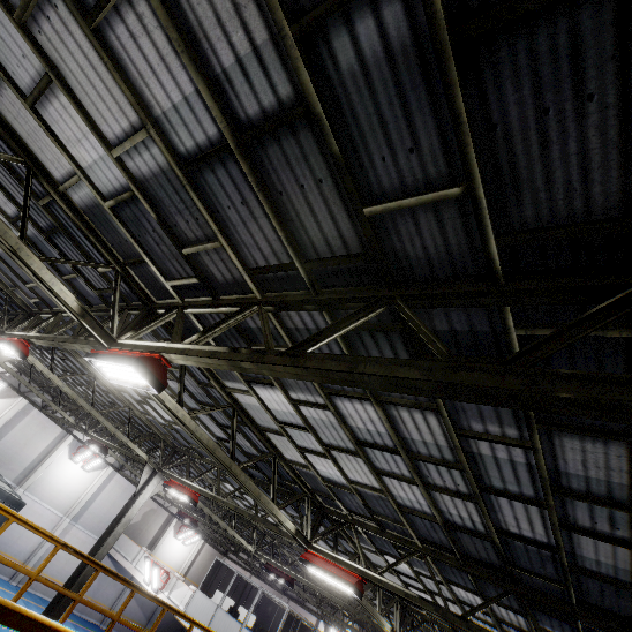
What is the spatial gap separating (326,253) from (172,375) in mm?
6615

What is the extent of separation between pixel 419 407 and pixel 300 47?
165 inches

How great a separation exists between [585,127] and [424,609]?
9272mm

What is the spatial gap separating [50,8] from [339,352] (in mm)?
4788

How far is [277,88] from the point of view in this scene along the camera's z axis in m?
2.87

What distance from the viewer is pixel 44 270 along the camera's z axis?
5221 millimetres

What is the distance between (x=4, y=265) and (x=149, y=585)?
75.0ft

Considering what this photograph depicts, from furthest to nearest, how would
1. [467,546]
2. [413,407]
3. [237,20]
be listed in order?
[467,546], [413,407], [237,20]

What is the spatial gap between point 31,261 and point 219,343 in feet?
10.1

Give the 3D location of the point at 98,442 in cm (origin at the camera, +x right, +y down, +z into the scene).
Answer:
(-1087, 627, 1802)

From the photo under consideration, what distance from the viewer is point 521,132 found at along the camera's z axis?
7.85 feet

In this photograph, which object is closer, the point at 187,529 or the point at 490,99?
the point at 490,99

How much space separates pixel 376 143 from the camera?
9.32 ft

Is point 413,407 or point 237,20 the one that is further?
point 413,407

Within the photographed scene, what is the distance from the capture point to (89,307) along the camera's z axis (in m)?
8.35

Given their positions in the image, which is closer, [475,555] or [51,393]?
[475,555]

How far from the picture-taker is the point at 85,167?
4756 mm

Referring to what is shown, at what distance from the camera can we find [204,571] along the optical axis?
34.2 m

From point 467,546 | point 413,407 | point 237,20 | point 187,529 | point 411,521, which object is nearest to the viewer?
point 237,20

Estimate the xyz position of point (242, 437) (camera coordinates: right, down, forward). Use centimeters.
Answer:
(-200, 326, 997)

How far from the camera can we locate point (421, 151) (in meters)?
2.74

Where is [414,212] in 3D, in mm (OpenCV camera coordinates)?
(816, -869, 3114)

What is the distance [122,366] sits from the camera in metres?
5.13
